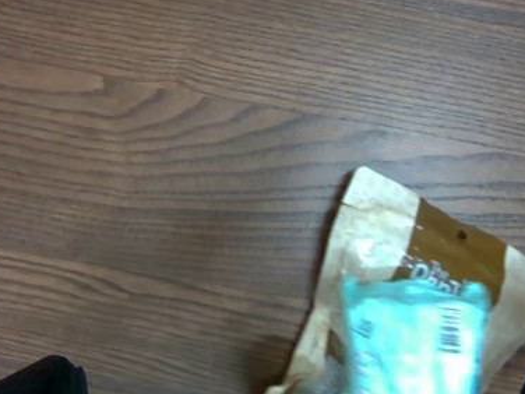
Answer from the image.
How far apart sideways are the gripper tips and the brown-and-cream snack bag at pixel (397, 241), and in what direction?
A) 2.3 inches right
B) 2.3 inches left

A)

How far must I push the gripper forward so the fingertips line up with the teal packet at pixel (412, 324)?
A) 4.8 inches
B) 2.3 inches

A)

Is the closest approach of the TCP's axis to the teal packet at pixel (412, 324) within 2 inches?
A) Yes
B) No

B)

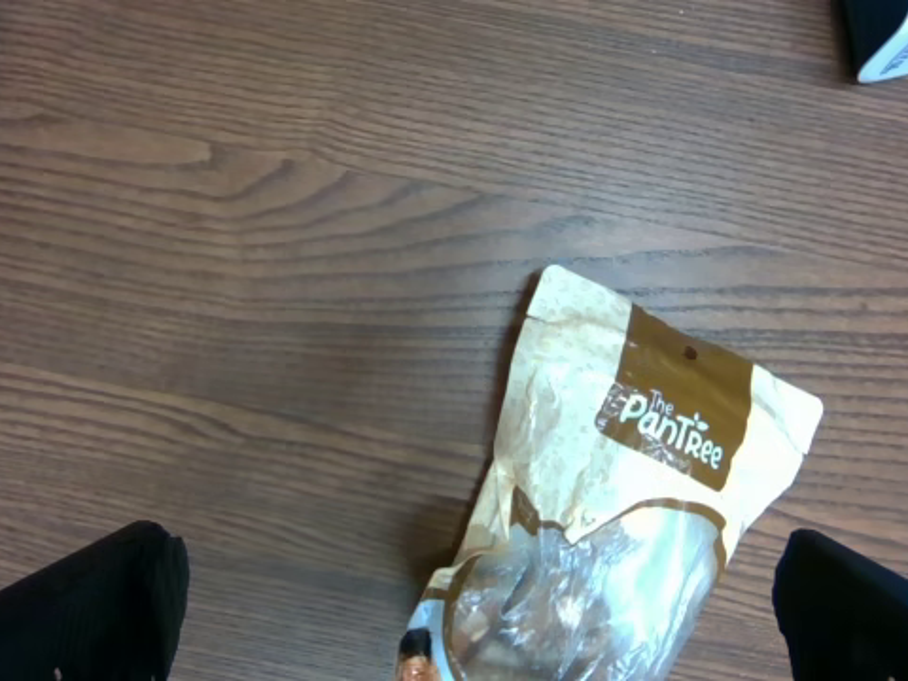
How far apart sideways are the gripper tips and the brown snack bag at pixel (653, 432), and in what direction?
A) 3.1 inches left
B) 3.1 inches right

B)

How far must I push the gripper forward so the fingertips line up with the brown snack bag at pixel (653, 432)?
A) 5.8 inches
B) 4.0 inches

A)

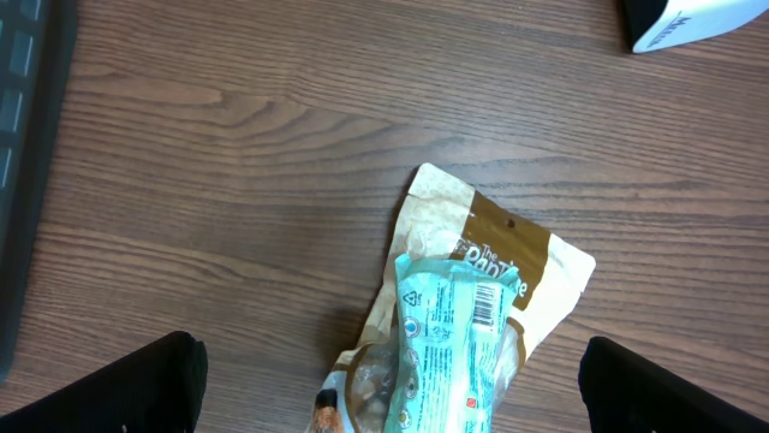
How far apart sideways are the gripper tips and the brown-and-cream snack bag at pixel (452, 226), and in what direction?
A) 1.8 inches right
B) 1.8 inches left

A)

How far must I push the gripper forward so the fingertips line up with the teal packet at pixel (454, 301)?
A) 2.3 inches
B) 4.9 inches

B)

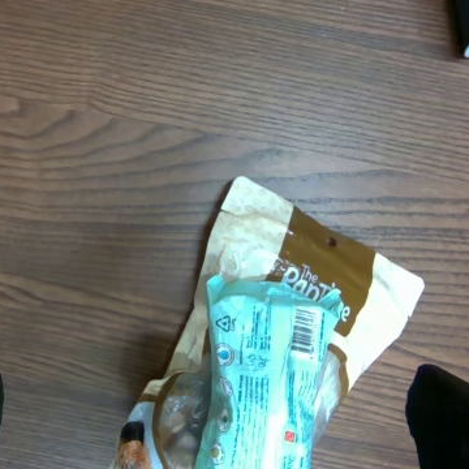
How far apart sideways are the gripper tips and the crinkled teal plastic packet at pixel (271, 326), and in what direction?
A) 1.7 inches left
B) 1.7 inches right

B)

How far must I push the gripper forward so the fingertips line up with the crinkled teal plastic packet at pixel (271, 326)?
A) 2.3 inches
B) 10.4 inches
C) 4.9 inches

C)

